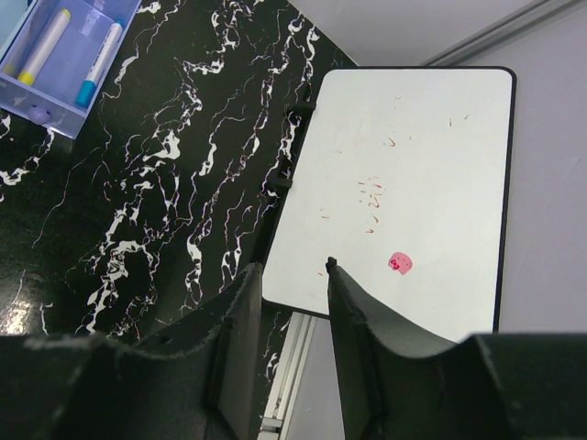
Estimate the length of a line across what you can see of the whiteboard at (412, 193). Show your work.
Actual span ~ 28.7 cm
Endpoints: (294, 174), (502, 209)
Span in pixels = sqrt((502 - 294)**2 + (209 - 174)**2) = 211 px
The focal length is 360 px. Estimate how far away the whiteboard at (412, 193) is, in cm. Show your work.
Distance from the camera = focal length * actual span / span in pixels = 360 * 28.7 / 211 = 49.0 cm
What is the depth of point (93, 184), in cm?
41.2
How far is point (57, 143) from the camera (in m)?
0.40
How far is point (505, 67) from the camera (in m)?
0.52
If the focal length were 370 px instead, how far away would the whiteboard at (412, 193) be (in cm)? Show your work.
Distance from the camera = focal length * actual span / span in pixels = 370 * 28.7 / 211 = 50.3 cm
